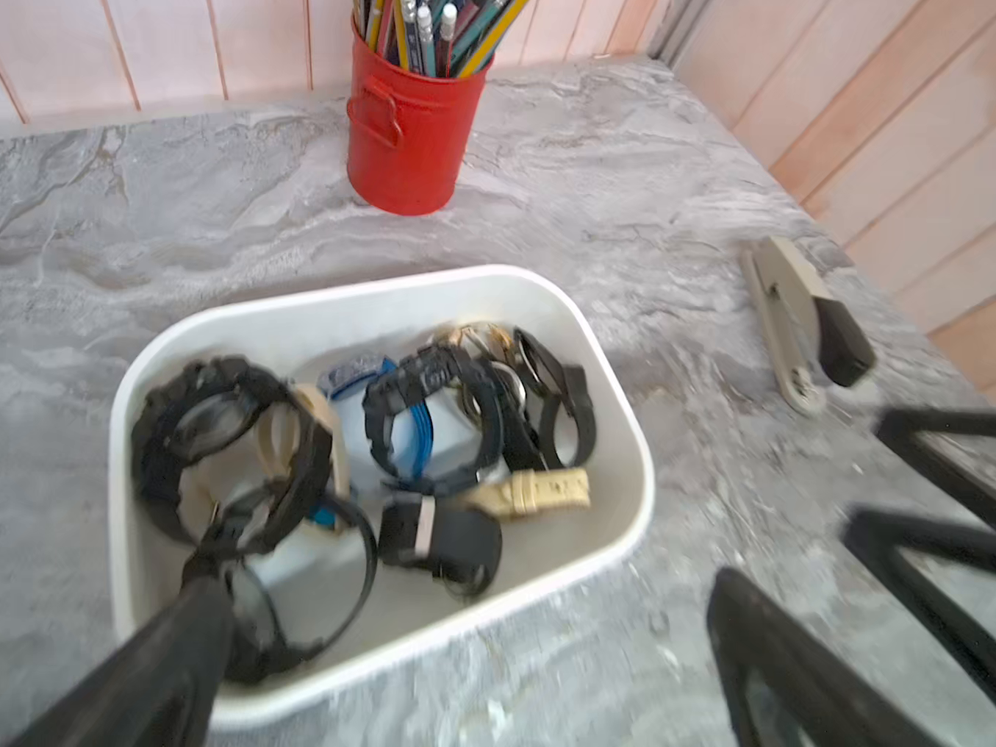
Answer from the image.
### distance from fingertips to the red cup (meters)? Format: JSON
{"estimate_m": 0.279}

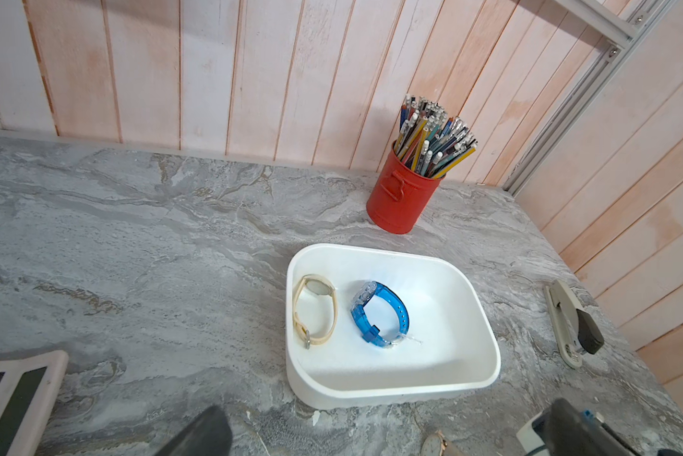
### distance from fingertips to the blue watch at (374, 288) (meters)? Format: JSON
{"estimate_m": 0.302}

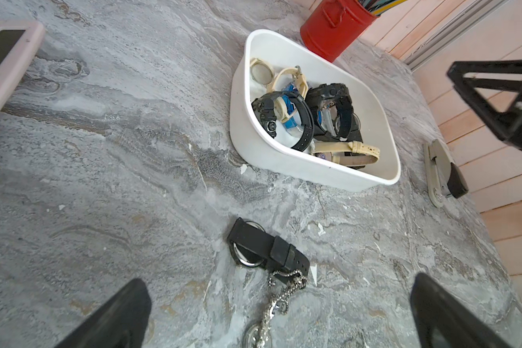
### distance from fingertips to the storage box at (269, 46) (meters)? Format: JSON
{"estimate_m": 0.293}

